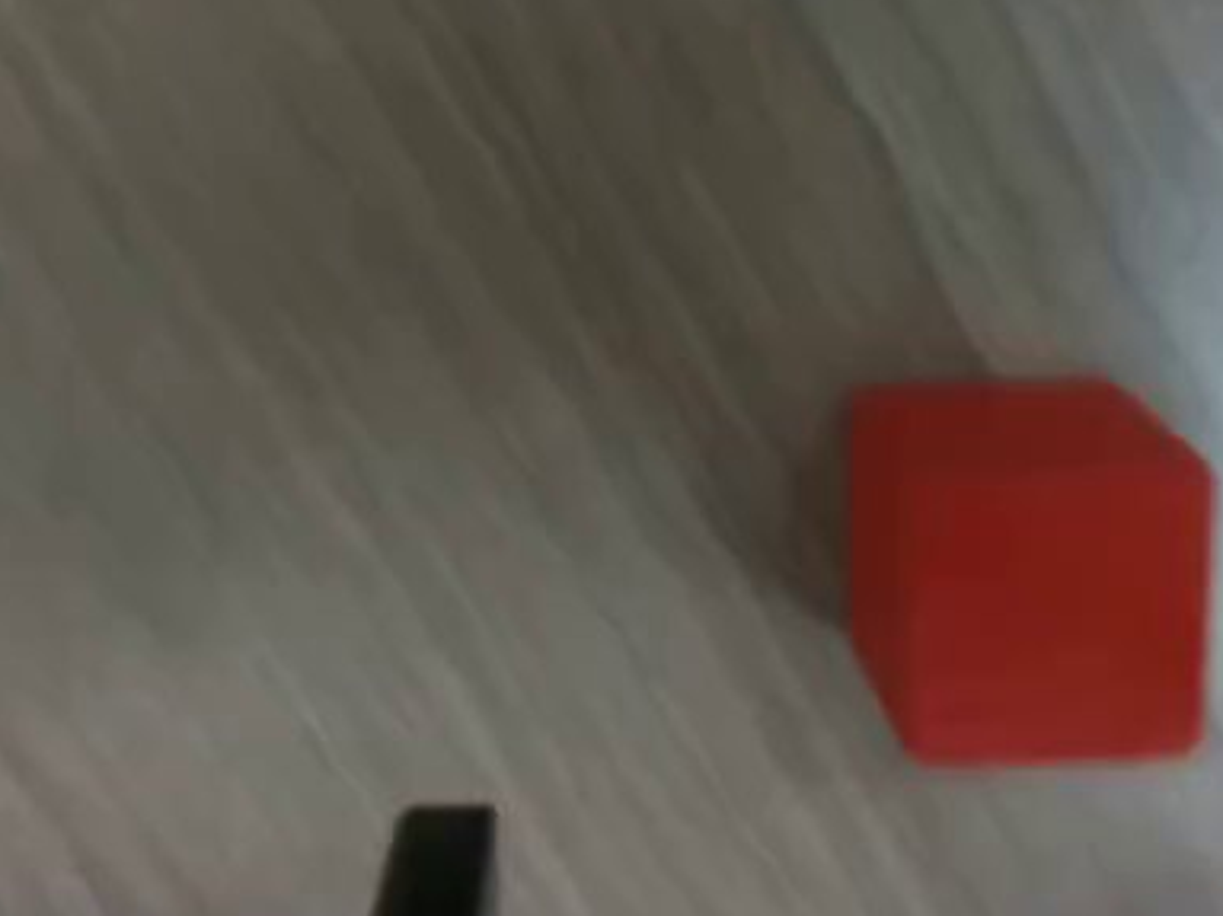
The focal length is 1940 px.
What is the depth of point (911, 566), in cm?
15.8
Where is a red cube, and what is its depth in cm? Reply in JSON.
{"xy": [1026, 515], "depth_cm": 15.8}
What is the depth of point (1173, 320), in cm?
18.3
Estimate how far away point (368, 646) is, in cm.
18.3
